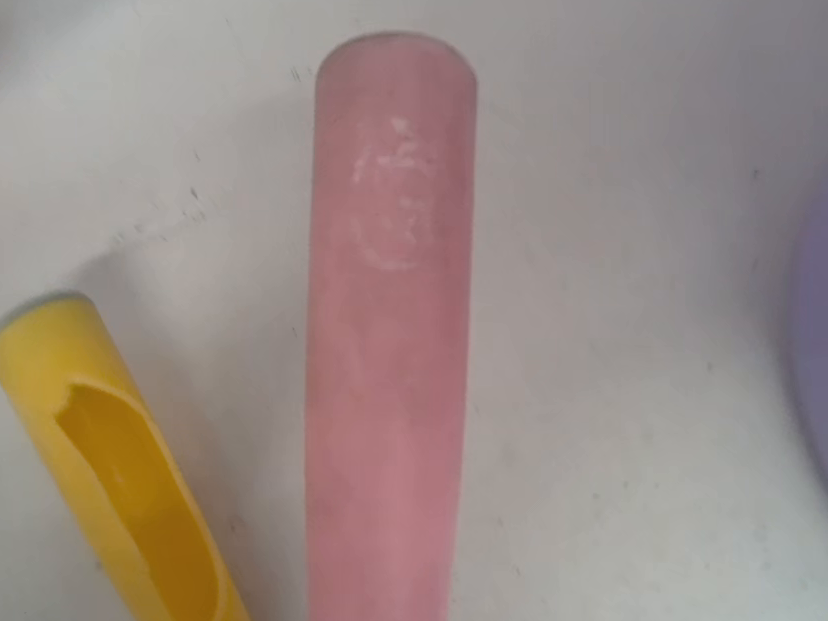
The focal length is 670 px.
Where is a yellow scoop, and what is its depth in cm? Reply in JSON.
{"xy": [130, 497], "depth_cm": 14.6}
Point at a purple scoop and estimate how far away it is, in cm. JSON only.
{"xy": [390, 342], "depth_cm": 7.2}
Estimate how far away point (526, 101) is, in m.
0.18
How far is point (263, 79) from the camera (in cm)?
19.3
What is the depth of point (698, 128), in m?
0.17
